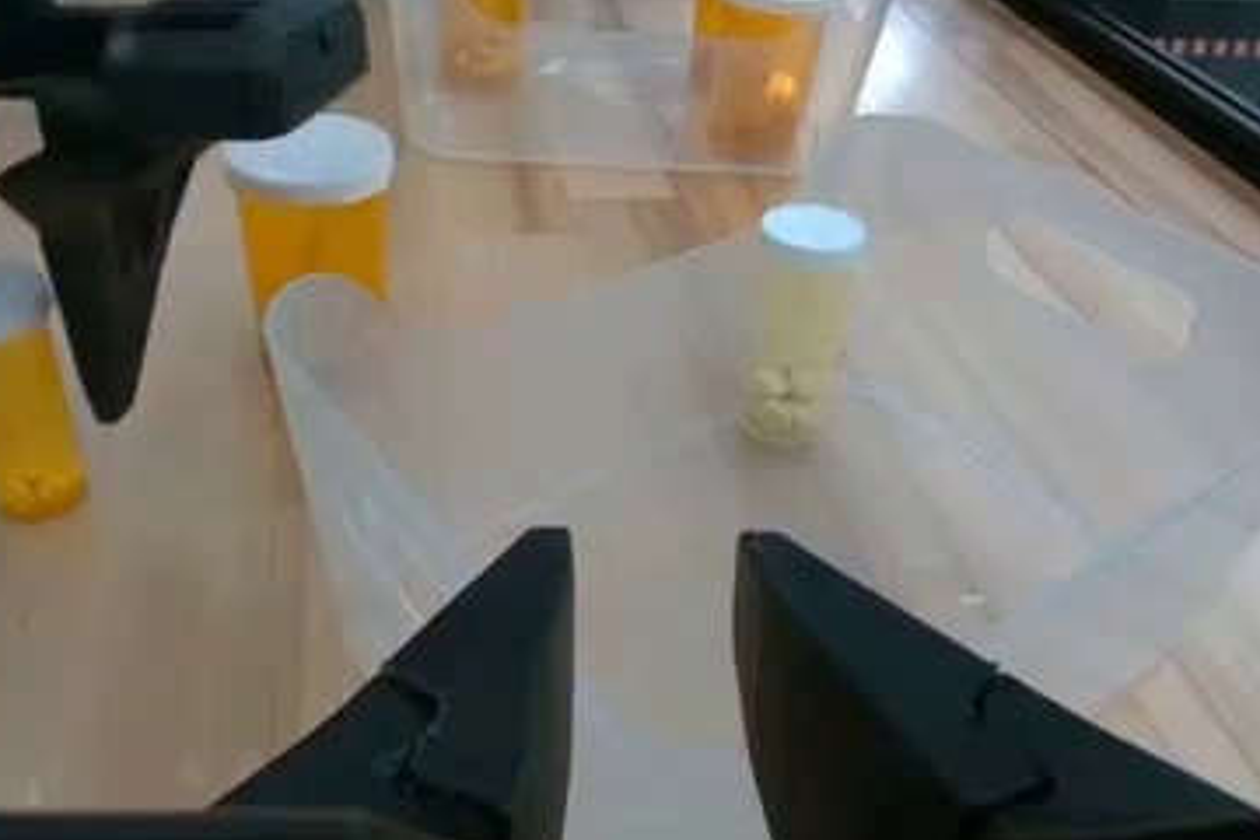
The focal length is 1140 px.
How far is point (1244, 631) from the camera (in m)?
0.277
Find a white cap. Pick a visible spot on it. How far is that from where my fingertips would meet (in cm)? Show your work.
Where the fingertips would meet: pixel (666, 572), depth ≈ 10.9 cm
White cap: pixel (330, 162), depth ≈ 30.8 cm
Ahead = object depth - fingertip depth = 30.8 - 10.9 = 19.9 cm
Right of the fingertips ≈ -7.2 cm
Down from the fingertips ≈ -7.7 cm
Distance = √(ahead² + right² + down²) = √(19.9² + (-7.2)² + (-7.7)²) = 22.5 cm
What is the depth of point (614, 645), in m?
0.262
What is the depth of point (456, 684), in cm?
7.3
